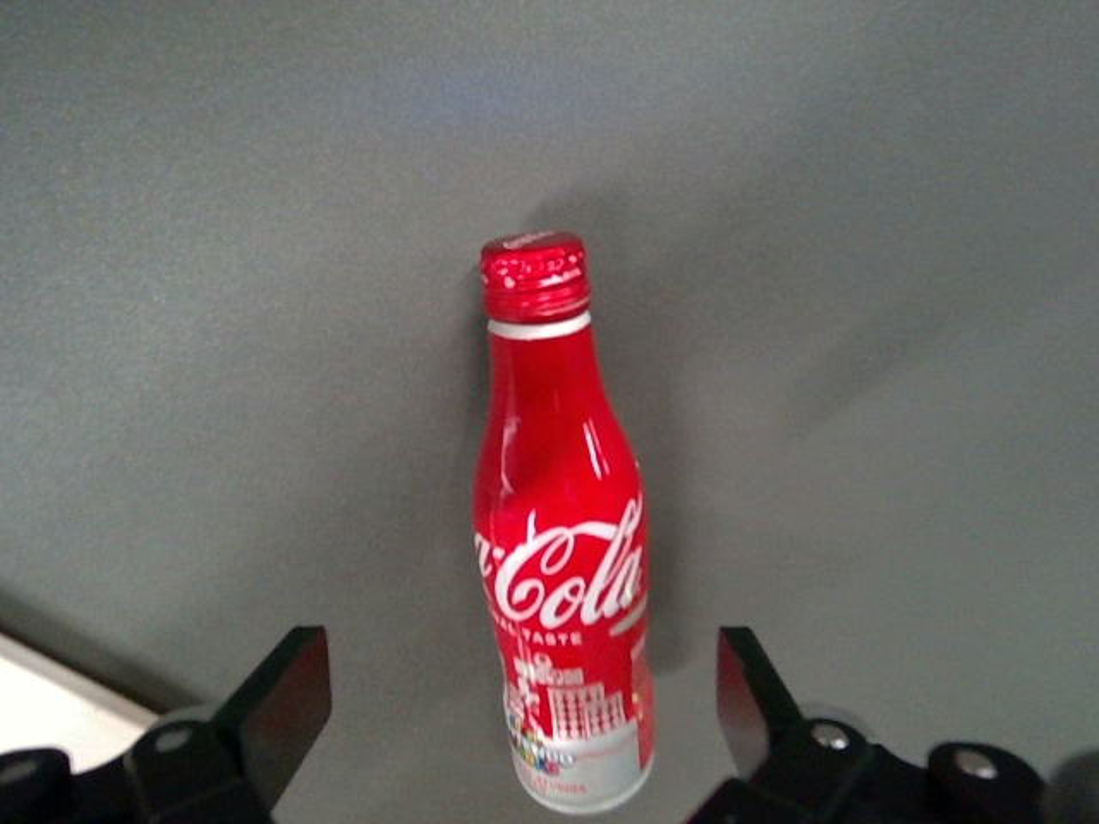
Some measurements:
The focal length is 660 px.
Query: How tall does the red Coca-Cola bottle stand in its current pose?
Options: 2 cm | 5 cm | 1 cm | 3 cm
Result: 5 cm
